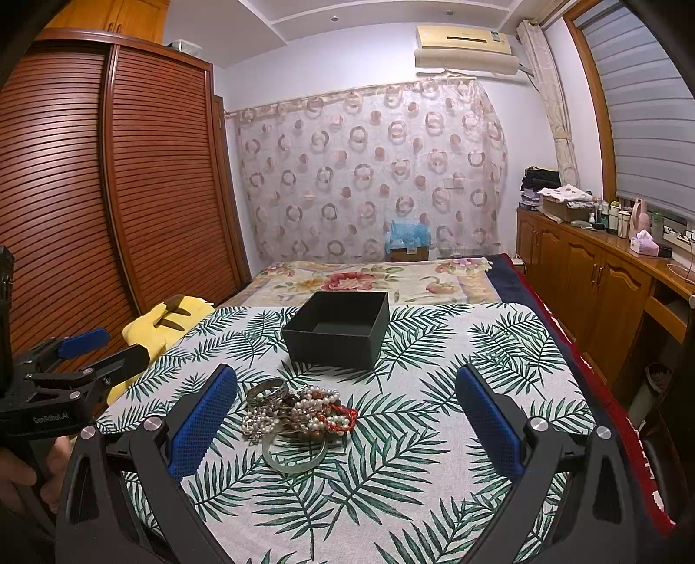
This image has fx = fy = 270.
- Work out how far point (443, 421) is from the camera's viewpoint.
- 24.9 cm
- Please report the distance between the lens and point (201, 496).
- 18.1 cm
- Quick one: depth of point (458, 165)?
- 183.5 cm
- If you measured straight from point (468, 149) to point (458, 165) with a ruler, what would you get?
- 16.3 cm
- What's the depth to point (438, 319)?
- 43.2 cm
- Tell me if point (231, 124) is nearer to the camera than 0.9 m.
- no
